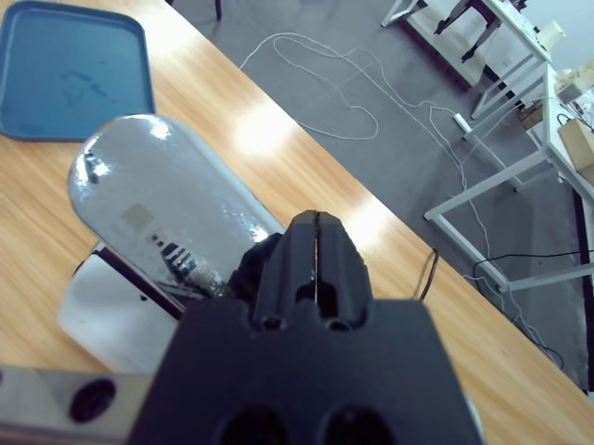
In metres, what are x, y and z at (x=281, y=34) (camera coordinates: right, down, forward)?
(-0.156, -1.373, 1.878)

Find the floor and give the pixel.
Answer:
(324, 83)

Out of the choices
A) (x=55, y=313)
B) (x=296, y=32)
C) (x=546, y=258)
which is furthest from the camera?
(x=546, y=258)

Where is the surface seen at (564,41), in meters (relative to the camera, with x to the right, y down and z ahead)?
(2.799, -2.089, 2.799)

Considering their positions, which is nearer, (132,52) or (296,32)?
(132,52)

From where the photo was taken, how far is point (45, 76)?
0.326 meters

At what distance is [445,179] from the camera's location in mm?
2020

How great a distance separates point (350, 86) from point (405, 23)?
173.7 cm

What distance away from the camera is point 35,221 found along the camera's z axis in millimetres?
269

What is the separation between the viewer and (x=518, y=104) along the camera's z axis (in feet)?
11.299

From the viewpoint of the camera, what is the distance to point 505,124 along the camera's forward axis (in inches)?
118.22

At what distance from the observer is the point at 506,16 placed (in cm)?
208.9

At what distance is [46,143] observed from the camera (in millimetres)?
300

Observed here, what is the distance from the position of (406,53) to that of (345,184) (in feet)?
9.419

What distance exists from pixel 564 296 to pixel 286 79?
260.3 cm

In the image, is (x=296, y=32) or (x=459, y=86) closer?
(x=296, y=32)

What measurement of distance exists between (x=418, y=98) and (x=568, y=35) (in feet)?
6.867

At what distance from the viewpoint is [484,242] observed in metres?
1.899
